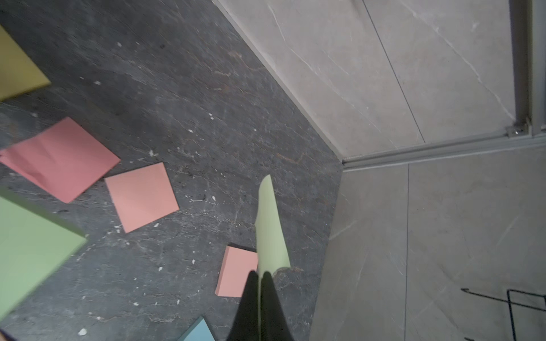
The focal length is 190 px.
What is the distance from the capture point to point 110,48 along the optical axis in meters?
0.284

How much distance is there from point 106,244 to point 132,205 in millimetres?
55

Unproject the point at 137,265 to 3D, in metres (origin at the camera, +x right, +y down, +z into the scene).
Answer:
(-0.179, 0.127, 0.275)

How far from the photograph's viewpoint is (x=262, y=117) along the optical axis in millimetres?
463

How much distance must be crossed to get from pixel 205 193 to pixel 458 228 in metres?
0.582

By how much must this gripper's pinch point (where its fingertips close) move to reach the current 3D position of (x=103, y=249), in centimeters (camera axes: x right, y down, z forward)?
(-21.2, 4.6, 15.8)

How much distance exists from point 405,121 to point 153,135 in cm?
60.7

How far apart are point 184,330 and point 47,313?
17.1 centimetres

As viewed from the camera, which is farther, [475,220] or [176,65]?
[475,220]

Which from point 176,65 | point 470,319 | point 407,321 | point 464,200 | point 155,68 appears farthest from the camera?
point 464,200

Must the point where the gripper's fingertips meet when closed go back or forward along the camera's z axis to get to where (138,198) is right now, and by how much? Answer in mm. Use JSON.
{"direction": "forward", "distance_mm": 187}

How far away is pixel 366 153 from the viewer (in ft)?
2.154

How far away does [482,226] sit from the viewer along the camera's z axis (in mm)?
423

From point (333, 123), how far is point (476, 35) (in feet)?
1.039

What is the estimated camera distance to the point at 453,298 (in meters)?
0.399

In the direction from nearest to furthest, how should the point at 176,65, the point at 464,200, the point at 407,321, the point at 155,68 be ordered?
the point at 155,68, the point at 176,65, the point at 407,321, the point at 464,200

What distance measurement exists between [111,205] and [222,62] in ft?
1.053

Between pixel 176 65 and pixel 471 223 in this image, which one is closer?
pixel 176 65

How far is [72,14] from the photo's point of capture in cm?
26.0

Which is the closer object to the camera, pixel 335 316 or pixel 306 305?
pixel 306 305

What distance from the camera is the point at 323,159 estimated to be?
61.1 cm

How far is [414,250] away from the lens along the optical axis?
48.5 centimetres

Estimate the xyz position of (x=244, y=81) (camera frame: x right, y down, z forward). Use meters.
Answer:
(-0.041, -0.192, 0.440)

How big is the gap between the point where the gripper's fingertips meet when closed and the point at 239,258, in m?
0.298

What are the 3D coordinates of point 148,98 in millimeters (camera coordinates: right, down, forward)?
(-185, -110, 309)

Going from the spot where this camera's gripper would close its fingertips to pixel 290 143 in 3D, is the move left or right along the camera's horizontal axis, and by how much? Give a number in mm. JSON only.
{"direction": "right", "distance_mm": 73}

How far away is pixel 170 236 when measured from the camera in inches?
12.09
